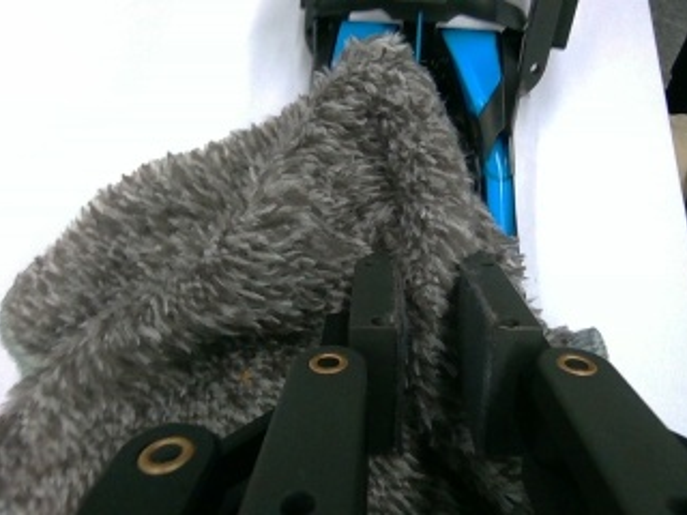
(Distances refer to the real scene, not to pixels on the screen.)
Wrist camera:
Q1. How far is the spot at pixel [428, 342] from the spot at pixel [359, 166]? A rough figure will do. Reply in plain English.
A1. 2 inches or so.

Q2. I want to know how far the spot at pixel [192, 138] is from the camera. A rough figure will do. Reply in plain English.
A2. Its depth is about 7 inches.

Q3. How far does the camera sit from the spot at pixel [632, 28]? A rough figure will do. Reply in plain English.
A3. It's about 7 inches away.

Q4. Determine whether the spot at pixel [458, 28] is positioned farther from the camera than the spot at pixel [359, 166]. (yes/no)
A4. yes

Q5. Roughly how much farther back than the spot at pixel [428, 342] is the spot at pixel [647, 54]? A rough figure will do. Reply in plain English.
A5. Something like 3 inches.

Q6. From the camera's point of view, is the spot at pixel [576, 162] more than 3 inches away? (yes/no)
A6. yes

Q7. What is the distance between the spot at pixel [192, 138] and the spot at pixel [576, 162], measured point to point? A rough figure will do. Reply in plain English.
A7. They're about 5 inches apart.

